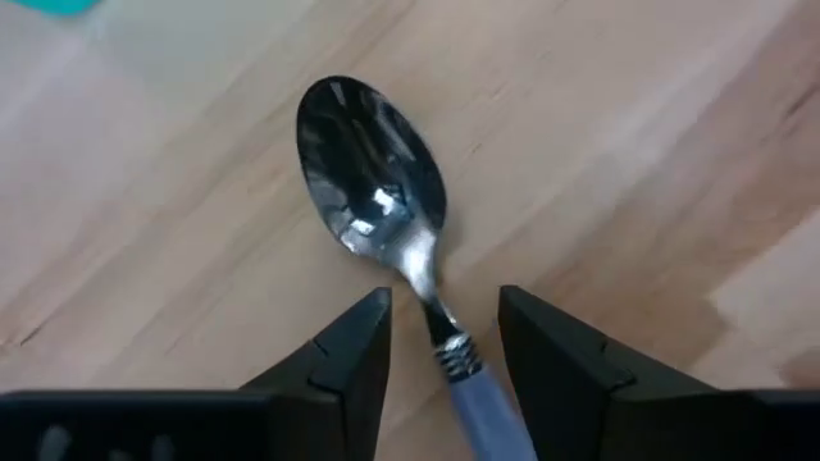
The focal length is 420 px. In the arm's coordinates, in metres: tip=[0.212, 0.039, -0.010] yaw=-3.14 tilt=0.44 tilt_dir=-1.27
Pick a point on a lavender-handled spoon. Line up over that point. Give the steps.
Lavender-handled spoon: at (383, 219)
Where the gripper would land: (451, 306)
Gap right in the picture ≈ -0.018 m
Gap up in the picture ≈ 0.023 m
Picture right, in the arm's axes = (cos(yaw), sin(yaw)) = (cos(-3.14), sin(-3.14)) = (-1.000, -0.002)
Picture up, in the arm's axes = (-sin(yaw), cos(yaw)) = (0.002, -1.000)
Move = gap right · picture right + gap up · picture up = -0.018 · (-1.000, -0.002) + 0.023 · (0.002, -1.000) = (0.018, -0.023) m
New position = tip + move = (0.212, 0.039) + (0.018, -0.023) = (0.230, 0.016) m
Length of the move = √(0.018² + (-0.023)²) = 0.029 m
Already lined up (within 0.02 m)? 0.029 ≥ 0.02, so no
